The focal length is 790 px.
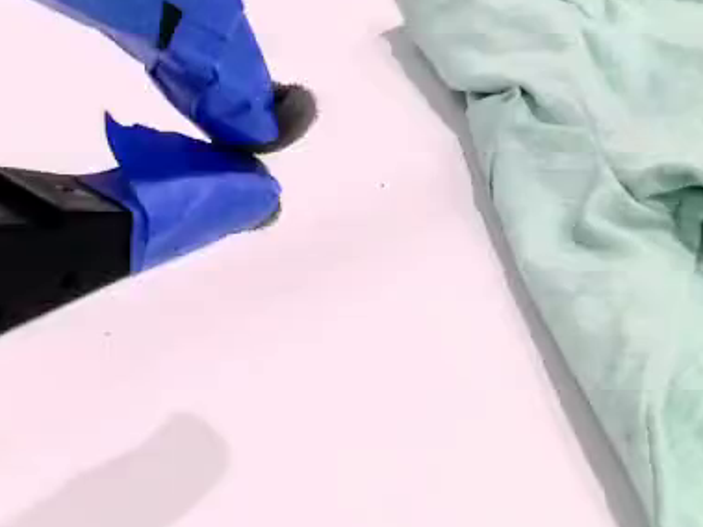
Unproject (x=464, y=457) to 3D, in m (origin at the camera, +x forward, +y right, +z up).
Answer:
(0.138, 0.019, -0.035)

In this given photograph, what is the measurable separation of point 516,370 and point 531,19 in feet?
0.42

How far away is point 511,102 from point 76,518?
14.2 centimetres

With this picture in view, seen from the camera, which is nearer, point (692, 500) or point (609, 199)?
point (692, 500)

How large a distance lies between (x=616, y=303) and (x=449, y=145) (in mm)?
85

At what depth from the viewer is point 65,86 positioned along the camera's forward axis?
263 mm

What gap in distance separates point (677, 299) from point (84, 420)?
0.365 ft

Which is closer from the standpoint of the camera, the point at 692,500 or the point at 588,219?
the point at 692,500

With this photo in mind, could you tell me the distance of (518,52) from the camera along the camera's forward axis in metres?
0.22

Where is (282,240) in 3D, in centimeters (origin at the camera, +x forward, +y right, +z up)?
(18.8, -1.6, 0.6)

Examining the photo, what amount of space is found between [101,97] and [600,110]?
15.5 cm

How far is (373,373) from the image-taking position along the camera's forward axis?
154 millimetres

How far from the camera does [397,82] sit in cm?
25.0

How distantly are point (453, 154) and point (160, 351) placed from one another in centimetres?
9.8

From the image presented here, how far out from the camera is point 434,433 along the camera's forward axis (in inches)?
5.62

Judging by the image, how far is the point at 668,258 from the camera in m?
0.16

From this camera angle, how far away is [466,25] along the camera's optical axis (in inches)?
9.25

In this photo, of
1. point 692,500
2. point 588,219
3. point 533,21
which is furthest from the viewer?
point 533,21

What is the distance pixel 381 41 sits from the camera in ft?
0.91

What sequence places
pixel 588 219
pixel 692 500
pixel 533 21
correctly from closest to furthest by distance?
1. pixel 692 500
2. pixel 588 219
3. pixel 533 21

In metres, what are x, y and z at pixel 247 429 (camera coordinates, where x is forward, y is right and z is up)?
(0.146, -0.018, -0.032)

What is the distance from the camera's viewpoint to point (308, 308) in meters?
0.17
